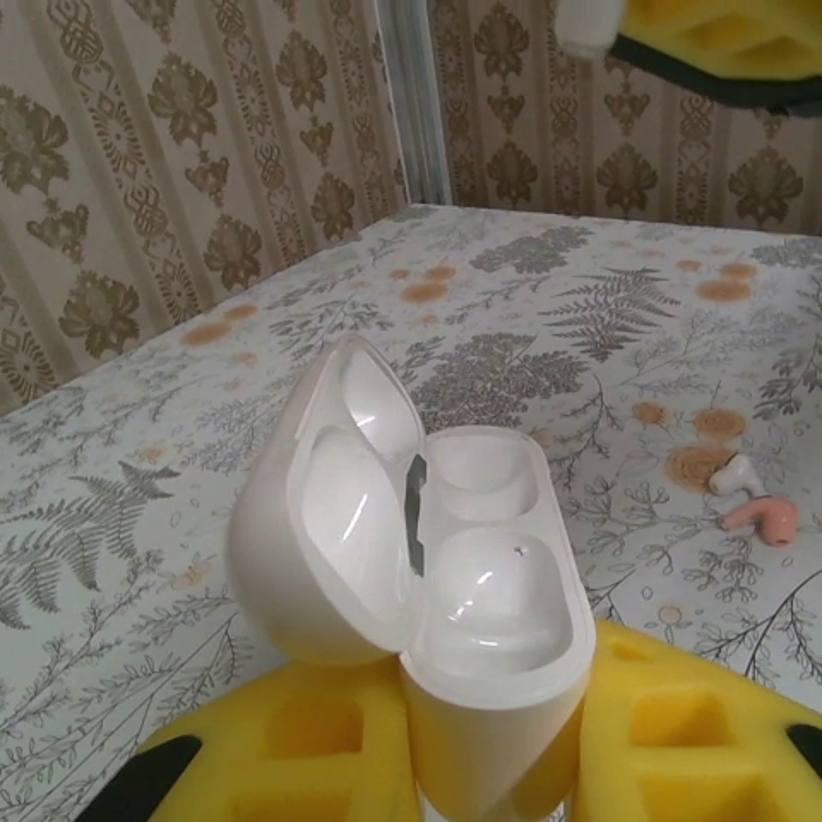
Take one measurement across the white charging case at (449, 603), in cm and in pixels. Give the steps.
True size ≈ 3.8 cm
Edges: (247, 483), (584, 684)
Size in pixels = √((584 − 247)² + (684 − 483)²) = 392 px
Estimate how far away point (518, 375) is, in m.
0.435
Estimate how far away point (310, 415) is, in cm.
7.6
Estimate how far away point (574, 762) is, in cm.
7.0
